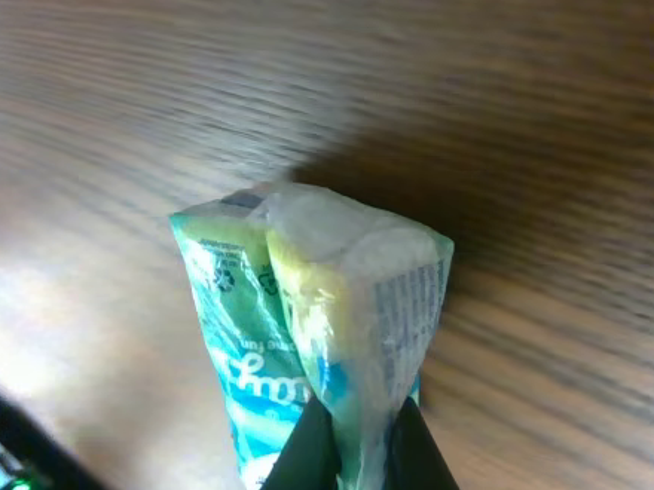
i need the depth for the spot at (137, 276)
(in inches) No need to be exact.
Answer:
7 in.
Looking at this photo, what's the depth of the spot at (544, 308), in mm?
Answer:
86 mm.
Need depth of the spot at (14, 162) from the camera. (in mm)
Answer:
204 mm.
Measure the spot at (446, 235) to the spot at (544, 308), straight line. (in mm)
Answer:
22 mm.
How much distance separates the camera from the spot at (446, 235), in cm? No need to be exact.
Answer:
9 cm.
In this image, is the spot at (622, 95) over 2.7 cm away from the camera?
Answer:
Yes.
